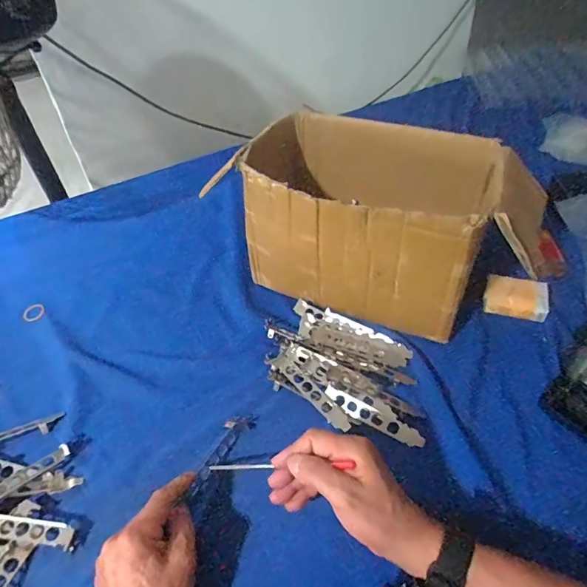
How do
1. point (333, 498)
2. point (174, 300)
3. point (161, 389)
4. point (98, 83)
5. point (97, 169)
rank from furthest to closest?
point (97, 169) → point (98, 83) → point (174, 300) → point (161, 389) → point (333, 498)

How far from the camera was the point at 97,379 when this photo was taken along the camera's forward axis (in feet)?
1.865

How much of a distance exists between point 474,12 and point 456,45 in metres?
0.098

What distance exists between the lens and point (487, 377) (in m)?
0.539

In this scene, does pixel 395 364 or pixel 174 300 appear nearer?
pixel 395 364

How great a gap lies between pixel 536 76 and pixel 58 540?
3.984 feet

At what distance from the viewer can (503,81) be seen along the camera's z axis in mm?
1087

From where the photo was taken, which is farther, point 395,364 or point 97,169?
point 97,169

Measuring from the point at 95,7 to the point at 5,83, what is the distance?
32.7cm

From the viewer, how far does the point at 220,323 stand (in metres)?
0.622

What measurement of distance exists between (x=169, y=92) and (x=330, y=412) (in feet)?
2.925

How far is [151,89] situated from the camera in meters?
1.050

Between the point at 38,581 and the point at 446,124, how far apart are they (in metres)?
1.315

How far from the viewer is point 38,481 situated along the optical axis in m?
0.470

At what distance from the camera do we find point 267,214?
0.533 m

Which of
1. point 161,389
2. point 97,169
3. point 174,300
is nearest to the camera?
point 161,389

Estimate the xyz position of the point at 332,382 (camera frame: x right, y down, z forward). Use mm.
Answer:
(46, 106, 526)

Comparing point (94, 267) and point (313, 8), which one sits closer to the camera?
point (94, 267)

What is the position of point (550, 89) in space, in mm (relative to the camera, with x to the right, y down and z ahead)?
(564, -449, 974)

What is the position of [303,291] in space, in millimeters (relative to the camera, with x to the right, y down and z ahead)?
(14, -3, 615)

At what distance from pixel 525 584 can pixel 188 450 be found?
330 mm

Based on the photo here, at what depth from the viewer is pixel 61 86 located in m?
1.022

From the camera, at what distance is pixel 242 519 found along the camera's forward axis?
435 millimetres
